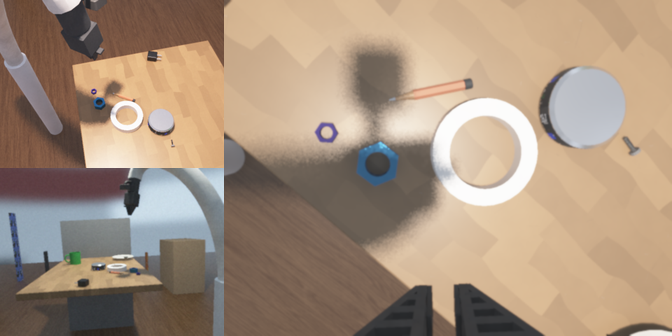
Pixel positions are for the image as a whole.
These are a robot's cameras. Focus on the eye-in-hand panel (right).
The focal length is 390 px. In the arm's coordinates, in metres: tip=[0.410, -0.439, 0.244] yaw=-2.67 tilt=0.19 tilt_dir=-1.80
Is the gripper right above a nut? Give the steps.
Nut: pixel (371, 176)
Where the gripper would land: (404, 179)
Gap right in the picture ≈ -0.032 m
Gap up in the picture ≈ 0.007 m
Picture right, in the arm's axes = (cos(yaw), sin(yaw)) = (cos(-2.67), sin(-2.67)) = (-0.891, -0.454)
Picture up, in the arm's axes = (-sin(yaw), cos(yaw)) = (0.454, -0.891)
Move = gap right × picture right + gap up × picture up = -0.032 × (-0.891, -0.454) + 0.007 × (0.454, -0.891) = (0.032, 0.008) m
Goal = tip + move = (0.410, -0.439) + (0.032, 0.008) = (0.442, -0.431) m
Distance to move = √(0.032² + 0.008²) = 0.033 m
Lined up (within 0.02 m)? 0.033 ≥ 0.02, so no
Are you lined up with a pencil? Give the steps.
Pencil: pixel (436, 90)
Where the gripper would land: (404, 179)
Gap right in the picture ≈ 0.035 m
Gap up in the picture ≈ 0.091 m
Picture right, in the arm's axes = (cos(yaw), sin(yaw)) = (cos(-2.67), sin(-2.67)) = (-0.891, -0.454)
Picture up, in the arm's axes = (-sin(yaw), cos(yaw)) = (0.454, -0.891)
Move = gap right × picture right + gap up × picture up = 0.035 × (-0.891, -0.454) + 0.091 × (0.454, -0.891) = (0.010, -0.097) m
Goal = tip + move = (0.410, -0.439) + (0.010, -0.097) = (0.420, -0.536) m
Distance to move = √(0.010² + (-0.097)²) = 0.098 m
Lined up (within 0.02 m)? 0.098 ≥ 0.02, so no
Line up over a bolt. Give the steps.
Bolt: pixel (631, 146)
Where the gripper would land: (404, 179)
Gap right in the picture ≈ 0.254 m
Gap up in the picture ≈ 0.027 m
Picture right, in the arm's axes = (cos(yaw), sin(yaw)) = (cos(-2.67), sin(-2.67)) = (-0.891, -0.454)
Picture up, in the arm's axes = (-sin(yaw), cos(yaw)) = (0.454, -0.891)
Move = gap right × picture right + gap up × picture up = 0.254 × (-0.891, -0.454) + 0.027 × (0.454, -0.891) = (-0.214, -0.139) m
Goal = tip + move = (0.410, -0.439) + (-0.214, -0.139) = (0.196, -0.578) m
Distance to move = √((-0.214)² + (-0.139)²) = 0.255 m
Lined up before moving (within 0.02 m)? 0.255 ≥ 0.02, so no
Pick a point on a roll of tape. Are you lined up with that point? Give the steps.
Roll of tape: pixel (517, 166)
Where the gripper would land: (404, 179)
Gap right in the picture ≈ 0.116 m
Gap up in the picture ≈ 0.010 m
Picture right, in the arm's axes = (cos(yaw), sin(yaw)) = (cos(-2.67), sin(-2.67)) = (-0.891, -0.454)
Picture up, in the arm's axes = (-sin(yaw), cos(yaw)) = (0.454, -0.891)
Move = gap right × picture right + gap up × picture up = 0.116 × (-0.891, -0.454) + 0.010 × (0.454, -0.891) = (-0.099, -0.062) m
Goal = tip + move = (0.410, -0.439) + (-0.099, -0.062) = (0.311, -0.501) m
Distance to move = √((-0.099)² + (-0.062)²) = 0.117 m
Lined up (within 0.02 m)? 0.117 ≥ 0.02, so no
